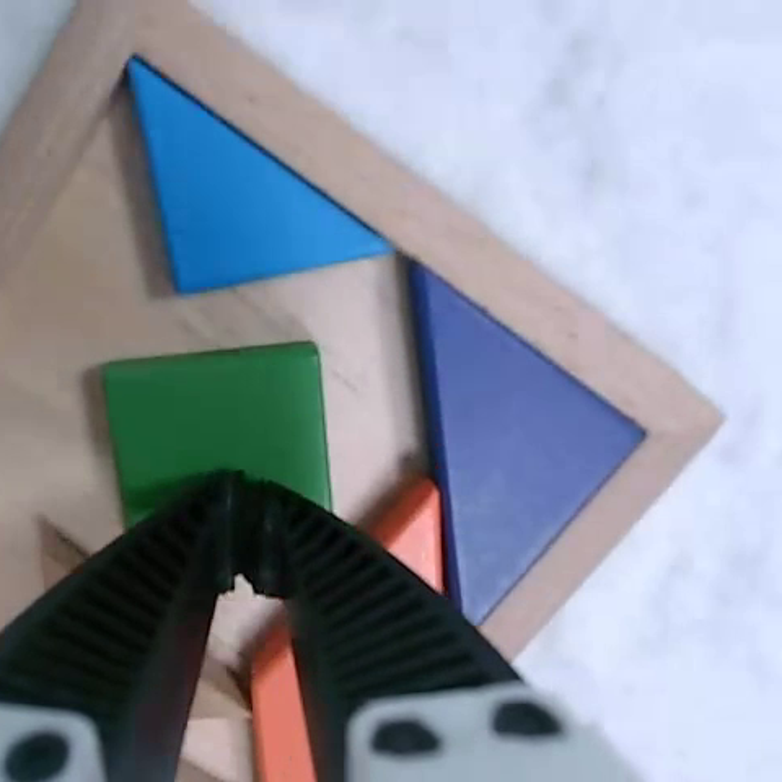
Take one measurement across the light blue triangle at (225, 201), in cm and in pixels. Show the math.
Actual span ≈ 2.3 cm
Opposite edges: (171, 274), (264, 150)
Apparent span = √((264 − 171)² + (274 − 150)²) = 155 px
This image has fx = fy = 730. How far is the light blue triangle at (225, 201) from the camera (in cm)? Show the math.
Distance from the camera = focal length × actual span ÷ apparent span = 730 × 2.3 ÷ 155 = 10.8 cm
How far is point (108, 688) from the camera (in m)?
0.082
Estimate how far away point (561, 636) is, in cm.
13.8
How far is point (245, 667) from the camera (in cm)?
13.7
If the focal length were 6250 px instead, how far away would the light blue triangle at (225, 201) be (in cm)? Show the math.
Distance from the camera = focal length × actual span ÷ apparent span = 6250 × 2.3 ÷ 155 = 92.7 cm
